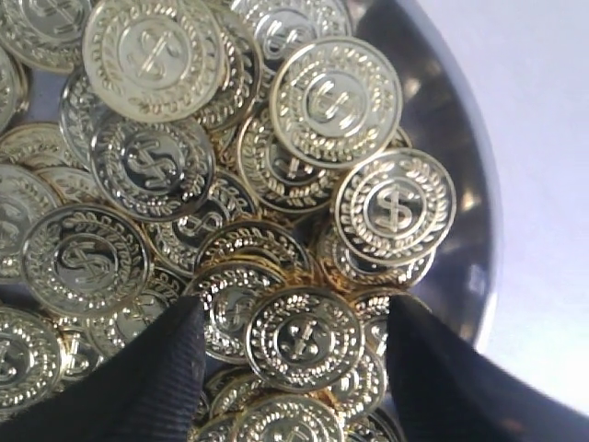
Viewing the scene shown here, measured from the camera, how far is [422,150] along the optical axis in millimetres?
122

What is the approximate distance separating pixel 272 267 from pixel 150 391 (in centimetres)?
5.9

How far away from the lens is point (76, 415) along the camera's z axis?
64mm

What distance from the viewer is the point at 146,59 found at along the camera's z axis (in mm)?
112

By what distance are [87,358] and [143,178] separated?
57mm

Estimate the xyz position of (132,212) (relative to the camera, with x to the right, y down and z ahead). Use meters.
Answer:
(-0.044, 0.002, 0.124)

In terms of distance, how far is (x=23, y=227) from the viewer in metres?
0.122

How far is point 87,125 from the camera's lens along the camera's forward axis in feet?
0.387

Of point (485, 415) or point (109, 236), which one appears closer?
point (485, 415)

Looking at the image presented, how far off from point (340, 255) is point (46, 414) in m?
0.082

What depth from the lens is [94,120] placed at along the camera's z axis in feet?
0.385

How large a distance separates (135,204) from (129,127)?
0.021 m

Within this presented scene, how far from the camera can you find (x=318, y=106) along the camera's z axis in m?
0.116

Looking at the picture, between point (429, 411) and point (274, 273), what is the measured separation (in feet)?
0.180

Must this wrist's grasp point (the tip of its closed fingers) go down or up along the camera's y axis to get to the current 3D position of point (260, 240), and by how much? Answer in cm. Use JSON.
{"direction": "up", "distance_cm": 2.1}

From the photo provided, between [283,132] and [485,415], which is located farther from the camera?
[283,132]

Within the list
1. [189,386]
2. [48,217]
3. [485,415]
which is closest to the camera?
[485,415]

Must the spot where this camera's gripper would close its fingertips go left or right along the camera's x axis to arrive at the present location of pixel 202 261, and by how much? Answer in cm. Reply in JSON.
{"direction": "left", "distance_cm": 2.5}

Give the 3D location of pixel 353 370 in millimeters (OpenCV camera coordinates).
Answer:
(18, 50, 135)

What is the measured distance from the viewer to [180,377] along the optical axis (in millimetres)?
93

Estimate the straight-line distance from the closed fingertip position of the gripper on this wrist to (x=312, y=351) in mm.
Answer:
16

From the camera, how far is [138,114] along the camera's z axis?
0.375ft

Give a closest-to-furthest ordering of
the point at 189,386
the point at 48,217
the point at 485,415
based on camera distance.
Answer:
the point at 485,415 → the point at 189,386 → the point at 48,217

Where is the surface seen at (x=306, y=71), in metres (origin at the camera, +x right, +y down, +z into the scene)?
(0.004, -0.033, 0.115)

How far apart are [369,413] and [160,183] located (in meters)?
0.092

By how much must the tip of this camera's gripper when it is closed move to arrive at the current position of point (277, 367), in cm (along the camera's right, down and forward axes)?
(-0.4, 1.6, 1.2)
